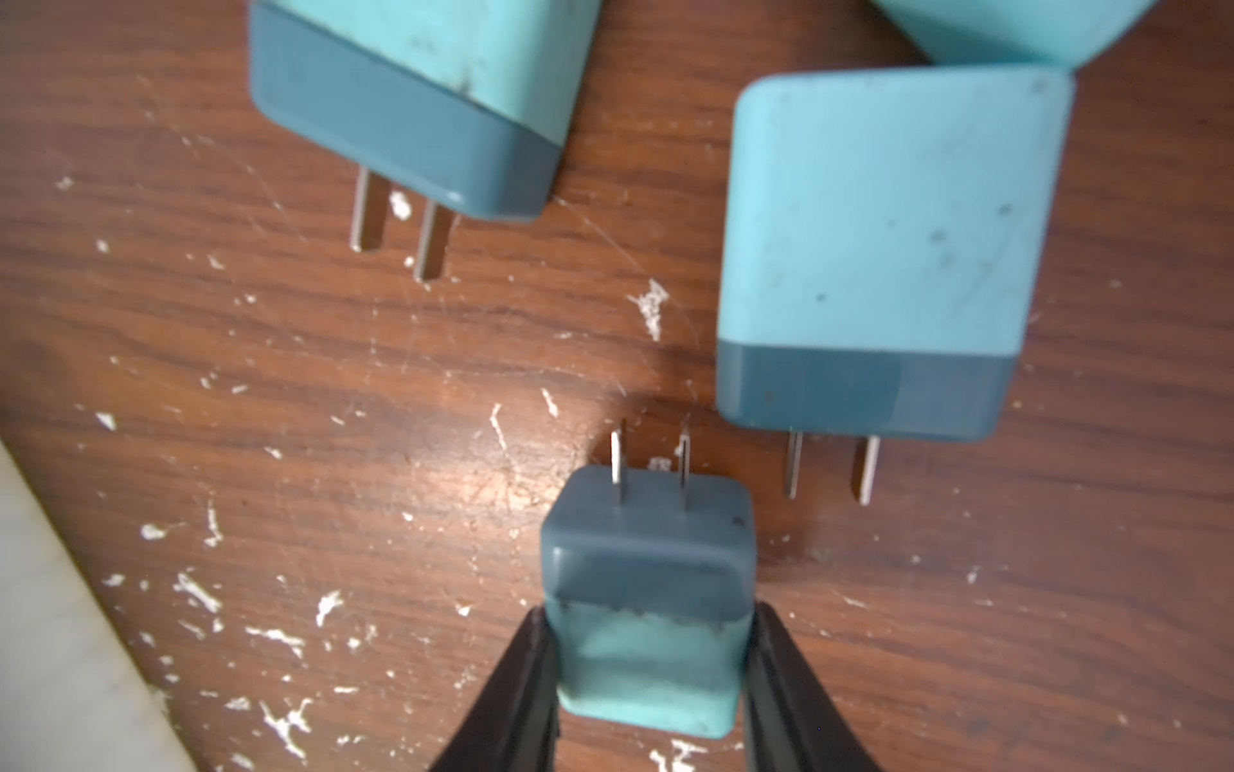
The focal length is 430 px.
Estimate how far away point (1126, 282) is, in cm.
7.6
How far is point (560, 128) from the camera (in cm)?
7.6
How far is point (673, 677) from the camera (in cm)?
8.1
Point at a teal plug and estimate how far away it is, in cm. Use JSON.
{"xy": [648, 556], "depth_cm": 7.5}
